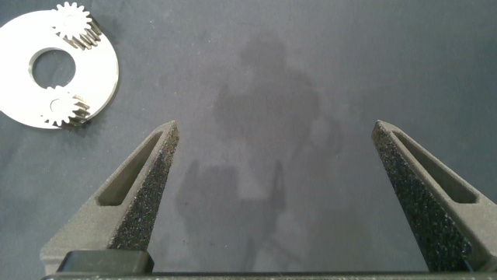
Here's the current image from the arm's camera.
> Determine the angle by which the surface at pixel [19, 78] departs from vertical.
88 degrees.
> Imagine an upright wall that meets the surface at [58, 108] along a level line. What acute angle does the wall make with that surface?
80 degrees.
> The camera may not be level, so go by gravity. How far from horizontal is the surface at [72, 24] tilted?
4 degrees.
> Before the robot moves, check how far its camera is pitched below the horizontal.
81 degrees.
